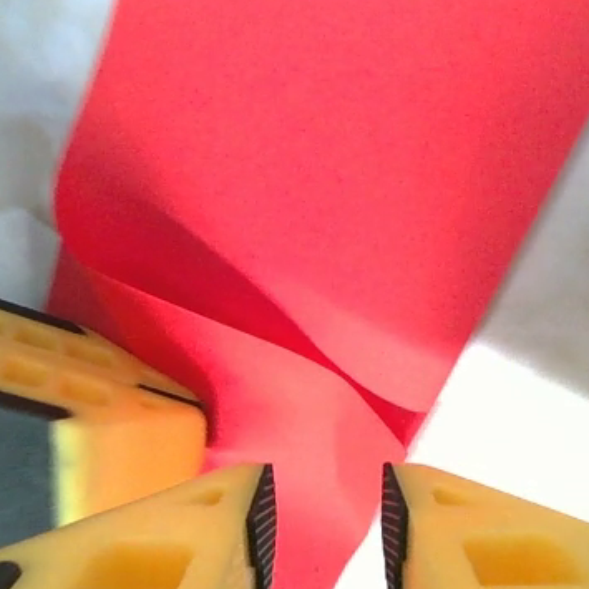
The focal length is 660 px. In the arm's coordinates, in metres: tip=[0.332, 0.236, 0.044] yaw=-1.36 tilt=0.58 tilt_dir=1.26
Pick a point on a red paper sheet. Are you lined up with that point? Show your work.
Red paper sheet: at (367, 42)
Going straight down, the gripper lands at: (420, 406)
Gap right in the picture: about -0.011 m
Gap up in the picture: about 0.067 m
Picture right, in the arm's axes = (cos(yaw), sin(yaw)) = (cos(-1.36), sin(-1.36)) = (0.209, -0.978)
Picture up, in the arm's axes = (-sin(yaw), cos(yaw)) = (0.978, 0.209)
Move = gap right * picture right + gap up * picture up = -0.011 * (0.209, -0.978) + 0.067 * (0.978, 0.209) = (0.063, 0.025) m
Target = tip + move = (0.332, 0.236) + (0.063, 0.025) = (0.395, 0.261) m
Length of the move = sqrt(0.063^2 + 0.025^2) = 0.068 m
Lined up (within 0.02 m)? 0.068 >= 0.02, so no
